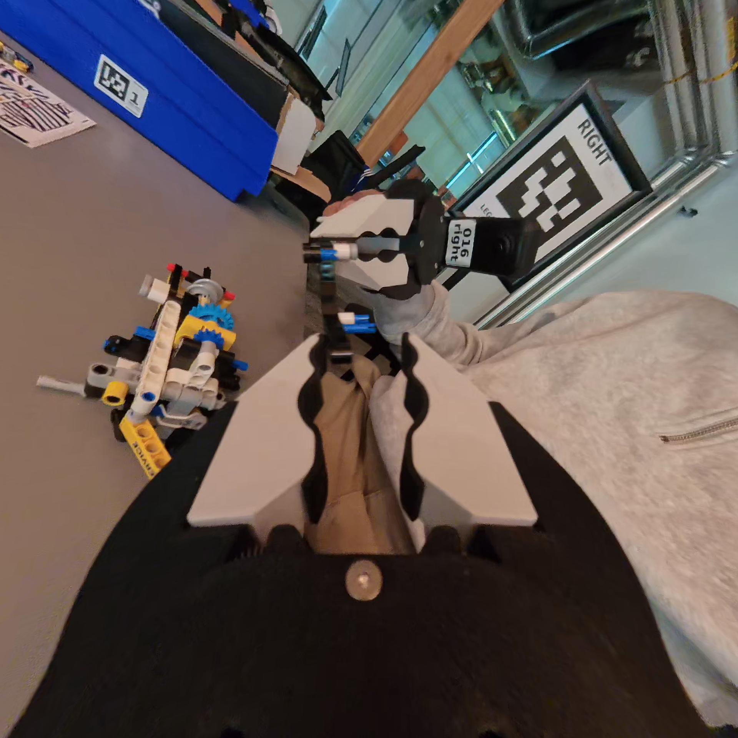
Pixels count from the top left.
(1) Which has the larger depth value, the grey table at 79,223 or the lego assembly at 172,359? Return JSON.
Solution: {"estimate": "grey table"}
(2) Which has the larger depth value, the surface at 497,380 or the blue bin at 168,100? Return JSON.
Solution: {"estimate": "blue bin at 168,100"}
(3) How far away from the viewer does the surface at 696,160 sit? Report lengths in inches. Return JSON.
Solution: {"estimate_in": 87.4}
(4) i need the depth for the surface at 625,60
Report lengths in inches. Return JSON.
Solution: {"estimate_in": 97.4}
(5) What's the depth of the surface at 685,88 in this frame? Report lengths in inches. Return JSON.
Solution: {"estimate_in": 78.3}
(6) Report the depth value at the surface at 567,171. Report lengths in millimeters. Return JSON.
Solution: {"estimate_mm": 623}
